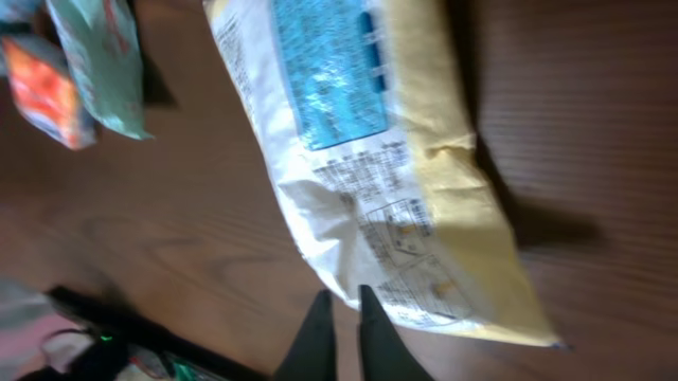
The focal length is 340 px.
Prompt: depth from camera for the spot at 428,43
No need to be exact.
Response: 11 cm

Prompt: depth from camera for the spot at 308,173
No need to be exact.
Response: 14 cm

Prompt: depth from camera for the spot at 578,341
No need to be exact.
Response: 19 cm

Prompt: depth from camera for the spot at 513,41
No need to be exact.
Response: 14 cm

Prompt: depth from camera for the spot at 70,243
No need to be exact.
Response: 47 cm

Prompt: depth from camera for the spot at 224,37
No need to be exact.
Response: 14 cm

Prompt: Is the spot at 303,165 more than 7.5 cm from where the picture was taken? True or false?
Response: True

